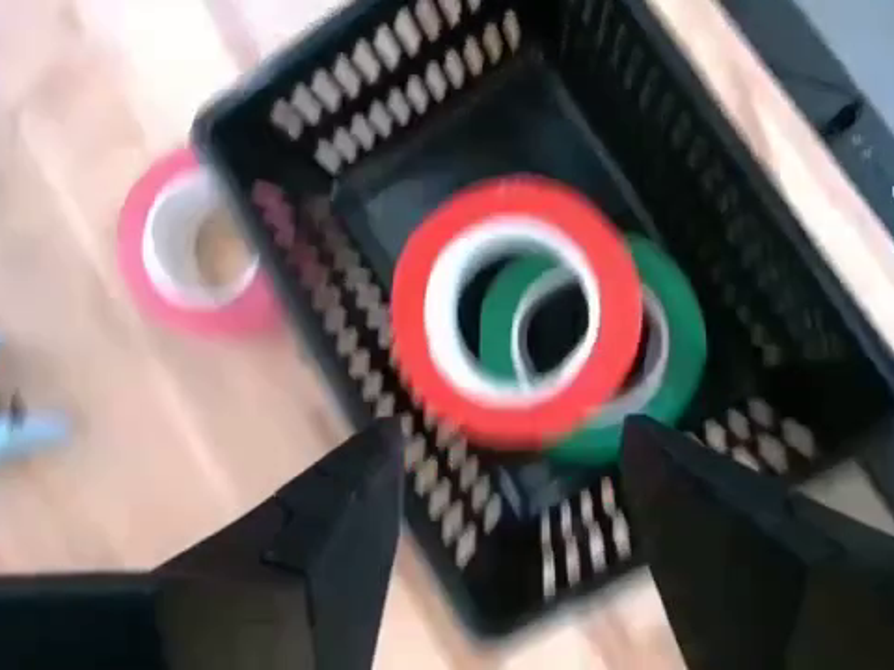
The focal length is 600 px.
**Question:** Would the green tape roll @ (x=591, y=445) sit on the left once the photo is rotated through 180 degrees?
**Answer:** yes

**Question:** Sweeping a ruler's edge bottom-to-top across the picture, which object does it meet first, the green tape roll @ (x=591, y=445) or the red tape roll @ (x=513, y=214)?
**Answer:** the green tape roll

